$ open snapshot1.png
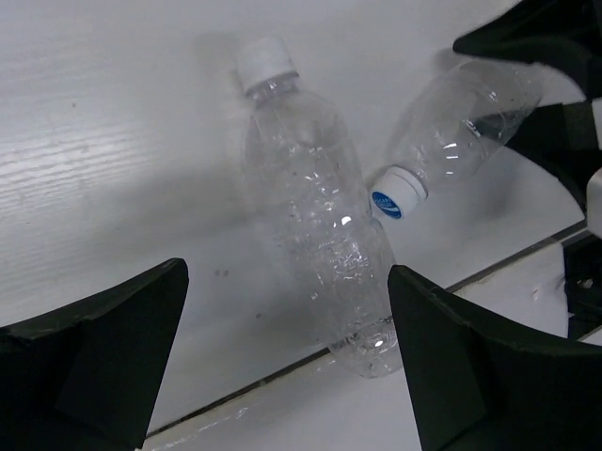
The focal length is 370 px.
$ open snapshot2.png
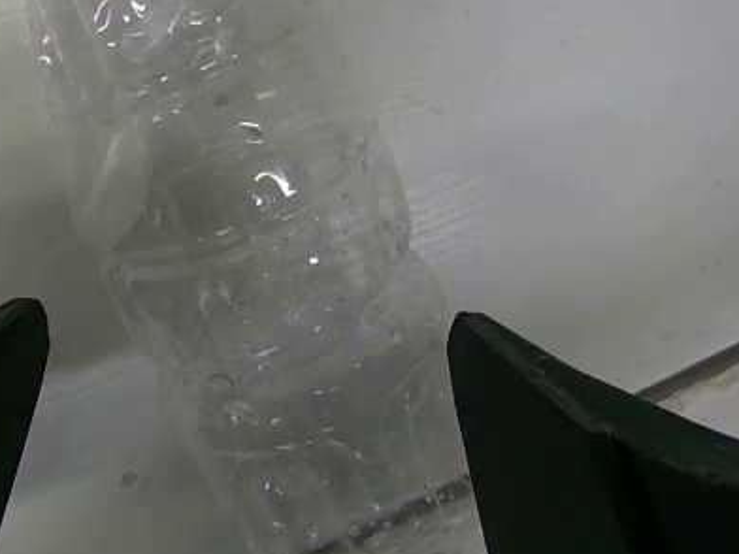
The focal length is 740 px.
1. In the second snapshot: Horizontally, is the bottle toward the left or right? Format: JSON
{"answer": "left"}
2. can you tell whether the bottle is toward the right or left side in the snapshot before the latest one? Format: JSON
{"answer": "right"}
